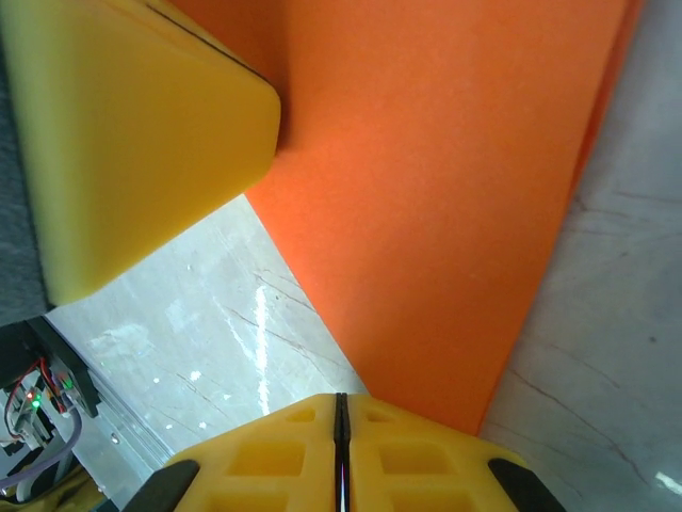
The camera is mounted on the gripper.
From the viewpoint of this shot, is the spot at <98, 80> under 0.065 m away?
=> Yep.
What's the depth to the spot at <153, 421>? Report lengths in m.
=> About 0.245 m.
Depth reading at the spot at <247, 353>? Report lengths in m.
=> About 0.122 m.
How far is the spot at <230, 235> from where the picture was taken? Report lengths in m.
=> About 0.100 m.
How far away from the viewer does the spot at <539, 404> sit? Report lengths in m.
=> About 0.064 m.
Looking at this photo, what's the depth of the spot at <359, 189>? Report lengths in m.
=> About 0.067 m.
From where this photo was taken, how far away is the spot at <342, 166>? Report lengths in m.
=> About 0.067 m.
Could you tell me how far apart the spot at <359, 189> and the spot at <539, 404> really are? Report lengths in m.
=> About 0.043 m.
